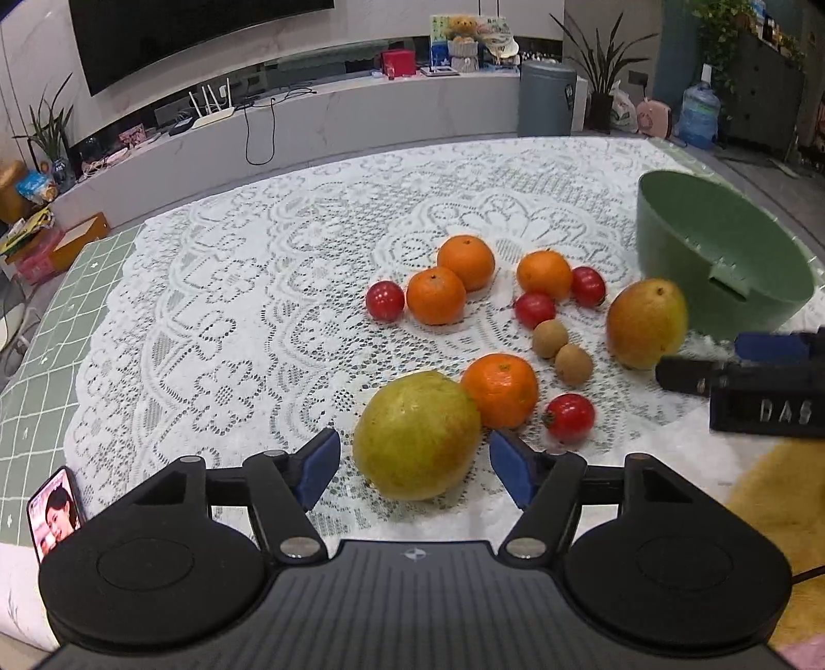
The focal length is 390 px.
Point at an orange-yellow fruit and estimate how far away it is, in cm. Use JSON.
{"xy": [465, 254], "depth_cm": 29.4}
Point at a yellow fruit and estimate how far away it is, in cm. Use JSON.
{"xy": [648, 315], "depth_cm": 21.3}
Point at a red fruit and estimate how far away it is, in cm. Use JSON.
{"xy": [534, 308], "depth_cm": 27.2}
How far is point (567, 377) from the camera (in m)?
0.241
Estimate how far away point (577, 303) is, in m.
0.302
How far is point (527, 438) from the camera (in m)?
0.228
